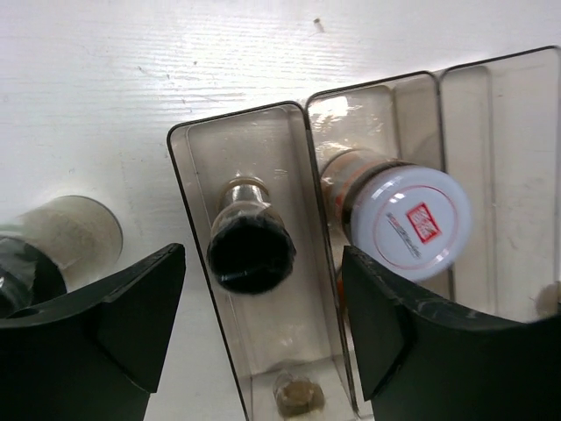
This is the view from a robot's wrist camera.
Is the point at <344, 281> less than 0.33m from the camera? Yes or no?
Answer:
yes
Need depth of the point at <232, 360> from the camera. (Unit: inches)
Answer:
Maybe 11.9in.
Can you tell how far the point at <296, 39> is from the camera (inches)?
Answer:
About 9.3in from the camera.
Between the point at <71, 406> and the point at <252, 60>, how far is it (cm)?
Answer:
I'd say 22.3cm.
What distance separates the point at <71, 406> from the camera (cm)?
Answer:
7.2cm from the camera.
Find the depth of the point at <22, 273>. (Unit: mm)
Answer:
The depth is 156mm.
